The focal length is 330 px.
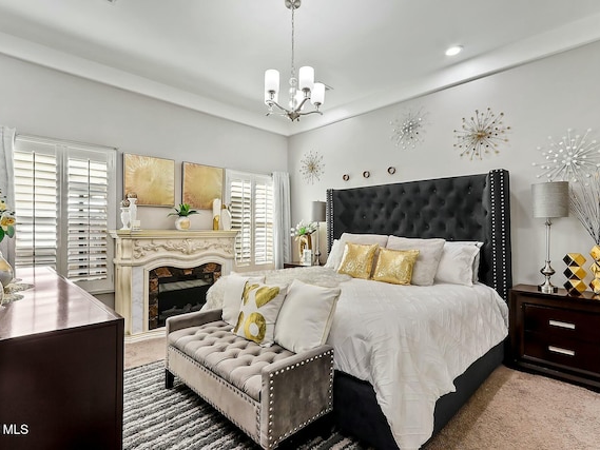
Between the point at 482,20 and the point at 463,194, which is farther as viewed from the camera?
the point at 463,194

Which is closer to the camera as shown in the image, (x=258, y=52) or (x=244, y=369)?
(x=244, y=369)

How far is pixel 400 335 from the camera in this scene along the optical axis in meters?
1.81

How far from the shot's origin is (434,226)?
3.70 meters

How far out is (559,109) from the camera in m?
3.08

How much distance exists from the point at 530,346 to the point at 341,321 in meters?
2.04

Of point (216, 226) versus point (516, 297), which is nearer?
point (516, 297)

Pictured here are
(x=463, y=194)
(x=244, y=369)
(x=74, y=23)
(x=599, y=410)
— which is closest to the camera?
(x=244, y=369)

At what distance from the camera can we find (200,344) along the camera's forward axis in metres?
2.18

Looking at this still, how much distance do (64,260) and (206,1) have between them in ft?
9.39

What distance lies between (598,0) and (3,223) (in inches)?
173

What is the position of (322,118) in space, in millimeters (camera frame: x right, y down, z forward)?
(339, -1650, 5049)

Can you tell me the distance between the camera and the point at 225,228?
4.55 metres

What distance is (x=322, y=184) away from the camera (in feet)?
16.9

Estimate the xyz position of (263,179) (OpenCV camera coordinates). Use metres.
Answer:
(-0.60, -0.74, 5.27)

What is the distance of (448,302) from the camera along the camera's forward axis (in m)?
2.37

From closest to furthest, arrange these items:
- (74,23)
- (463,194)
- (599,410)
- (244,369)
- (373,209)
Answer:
(244,369)
(599,410)
(74,23)
(463,194)
(373,209)

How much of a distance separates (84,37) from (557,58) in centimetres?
444

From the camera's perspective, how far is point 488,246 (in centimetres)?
328

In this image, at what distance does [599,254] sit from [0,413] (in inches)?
145

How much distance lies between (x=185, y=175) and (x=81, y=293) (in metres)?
3.01

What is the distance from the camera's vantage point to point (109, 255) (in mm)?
3638

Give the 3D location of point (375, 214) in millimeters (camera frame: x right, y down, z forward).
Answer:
(980, -136, 4241)
